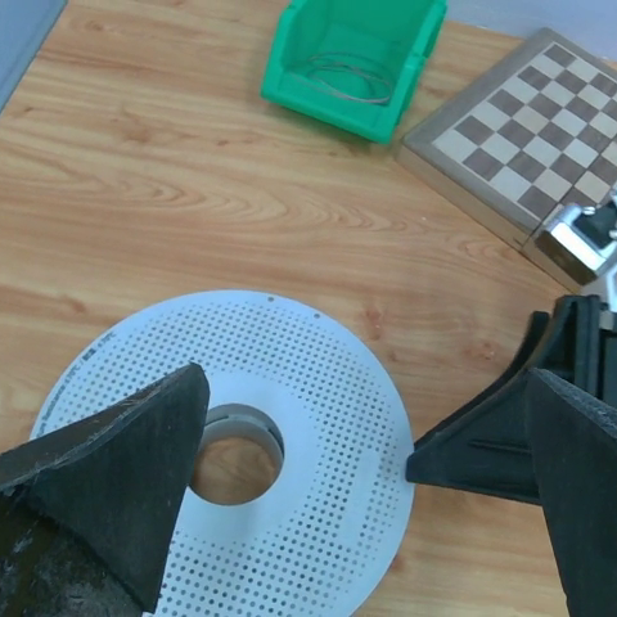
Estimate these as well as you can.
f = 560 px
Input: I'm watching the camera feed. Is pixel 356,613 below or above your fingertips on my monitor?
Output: Below
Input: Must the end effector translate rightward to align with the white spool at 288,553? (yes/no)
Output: No
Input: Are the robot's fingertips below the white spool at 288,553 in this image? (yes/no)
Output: No
